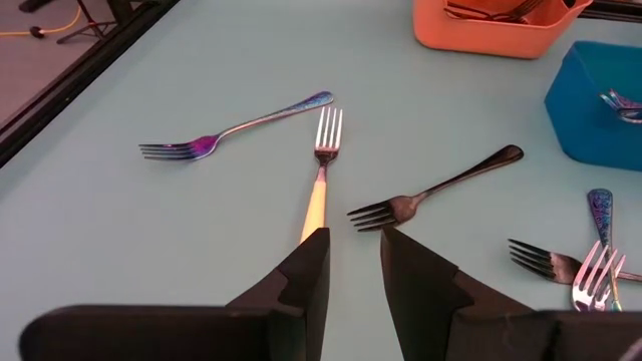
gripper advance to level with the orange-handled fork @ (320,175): 18 cm
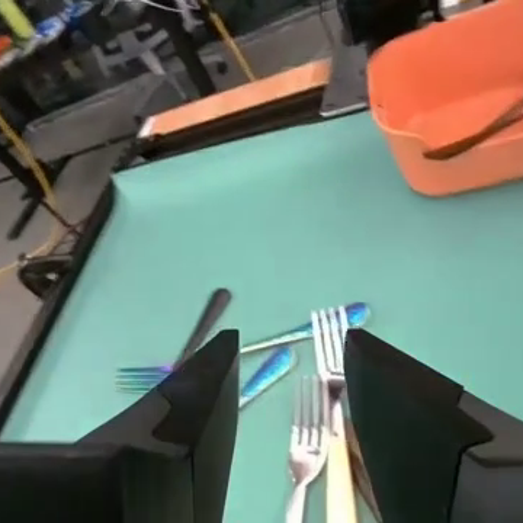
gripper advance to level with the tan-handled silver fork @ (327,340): 20 cm
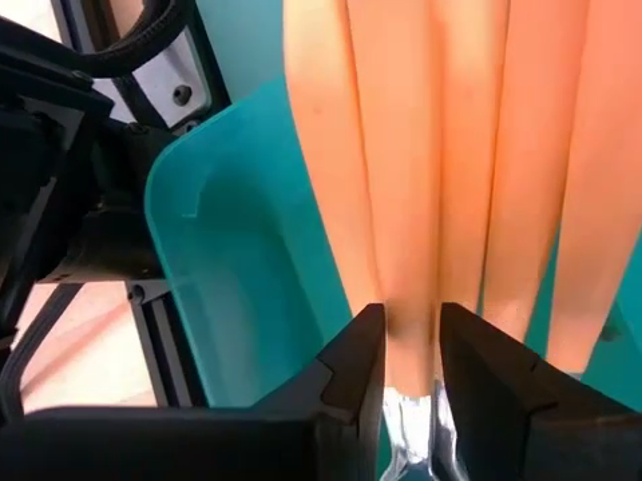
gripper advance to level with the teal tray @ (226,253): 6 cm
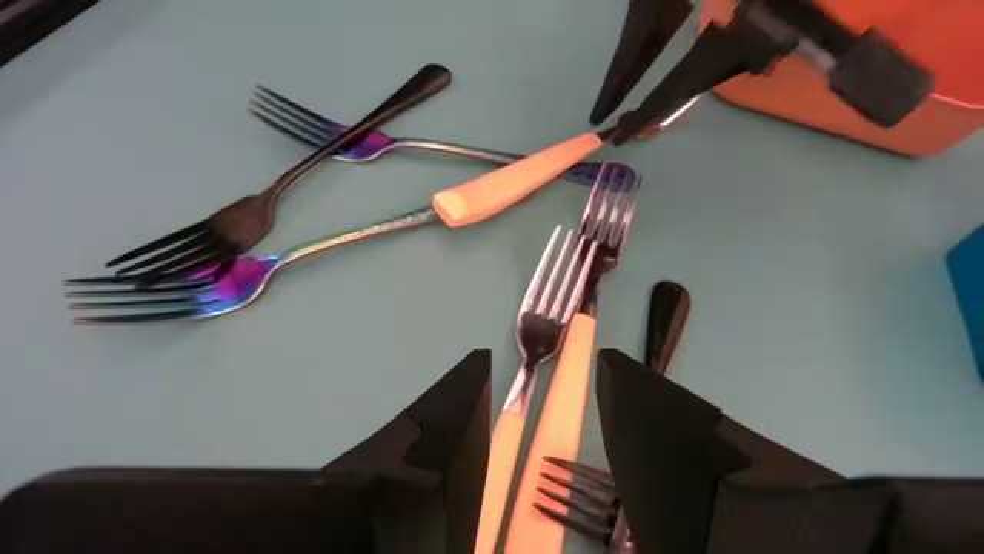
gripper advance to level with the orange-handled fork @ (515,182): 16 cm
